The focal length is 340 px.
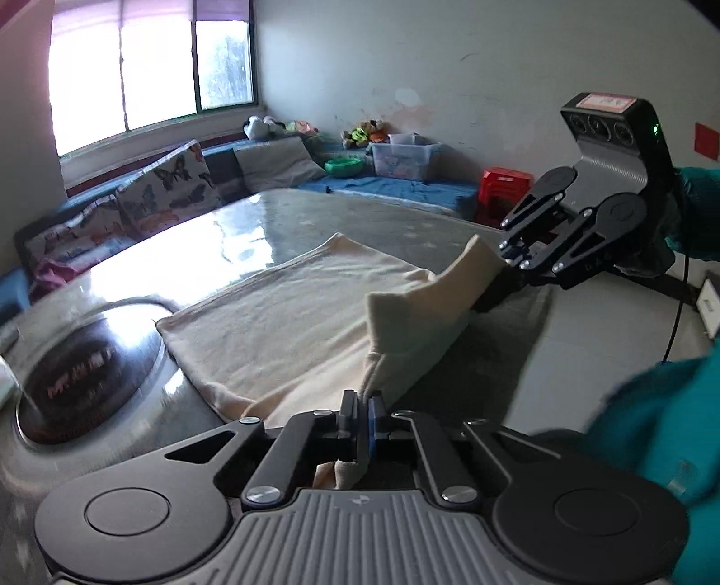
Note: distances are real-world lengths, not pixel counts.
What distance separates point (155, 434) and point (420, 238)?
1.459 feet

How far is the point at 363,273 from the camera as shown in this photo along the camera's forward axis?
40.6 centimetres

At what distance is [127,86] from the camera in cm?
187.1

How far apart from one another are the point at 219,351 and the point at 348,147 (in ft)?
8.021

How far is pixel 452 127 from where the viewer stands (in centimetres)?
205.0

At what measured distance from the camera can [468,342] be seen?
30.2 cm

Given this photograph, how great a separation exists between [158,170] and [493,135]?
208.4cm

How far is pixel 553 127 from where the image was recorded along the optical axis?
1.629 m

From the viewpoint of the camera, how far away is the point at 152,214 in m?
1.624

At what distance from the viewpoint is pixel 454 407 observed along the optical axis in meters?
0.239

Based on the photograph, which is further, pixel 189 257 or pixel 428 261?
pixel 189 257

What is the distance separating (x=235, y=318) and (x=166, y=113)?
2966 millimetres

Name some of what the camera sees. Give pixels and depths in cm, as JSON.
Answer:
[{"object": "cream garment", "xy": [293, 314], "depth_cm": 34.2}, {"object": "red stool", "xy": [505, 183], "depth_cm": 171.7}, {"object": "quilted table", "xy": [360, 215], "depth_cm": 62.4}]

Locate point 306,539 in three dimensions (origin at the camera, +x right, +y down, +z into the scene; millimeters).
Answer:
(-10, 43, 46)

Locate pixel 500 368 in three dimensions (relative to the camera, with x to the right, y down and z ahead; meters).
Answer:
(0.124, 0.065, 0.272)

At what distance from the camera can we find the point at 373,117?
7.781ft

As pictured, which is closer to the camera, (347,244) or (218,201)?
(347,244)

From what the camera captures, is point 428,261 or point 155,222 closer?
point 428,261
